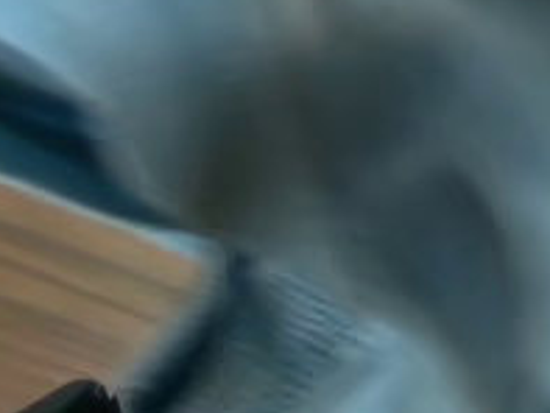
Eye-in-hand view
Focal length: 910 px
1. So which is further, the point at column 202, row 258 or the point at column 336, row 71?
The point at column 202, row 258 is further.
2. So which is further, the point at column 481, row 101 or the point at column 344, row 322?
The point at column 344, row 322 is further.
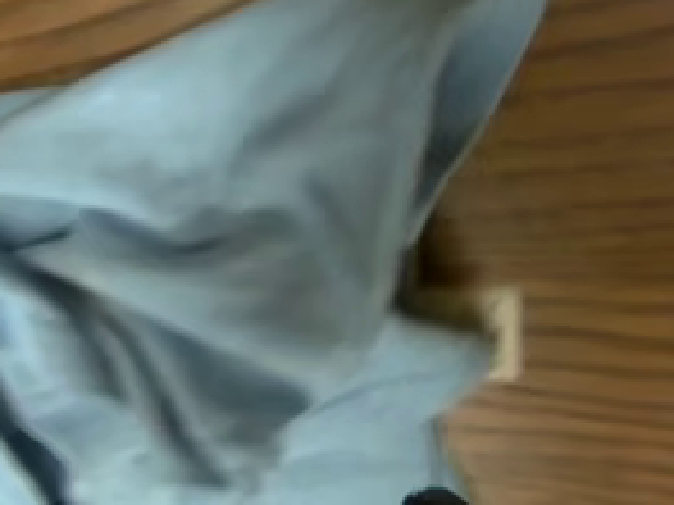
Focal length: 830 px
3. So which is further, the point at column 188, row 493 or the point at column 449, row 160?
The point at column 188, row 493 is further.
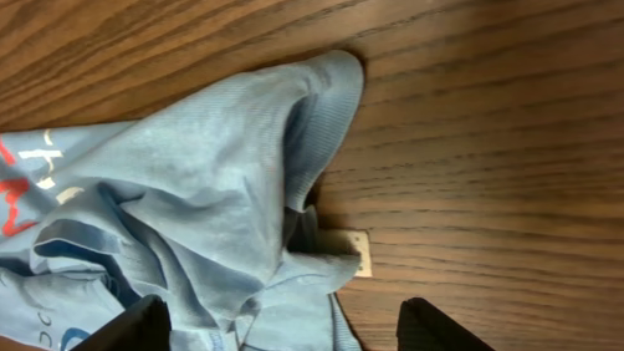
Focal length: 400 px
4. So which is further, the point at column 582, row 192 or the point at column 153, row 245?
The point at column 153, row 245 is further.
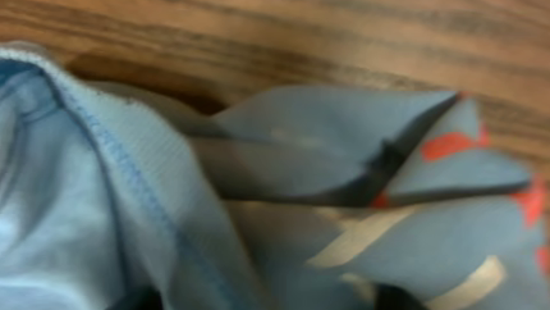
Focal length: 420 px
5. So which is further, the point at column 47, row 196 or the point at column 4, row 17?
The point at column 4, row 17 is further.
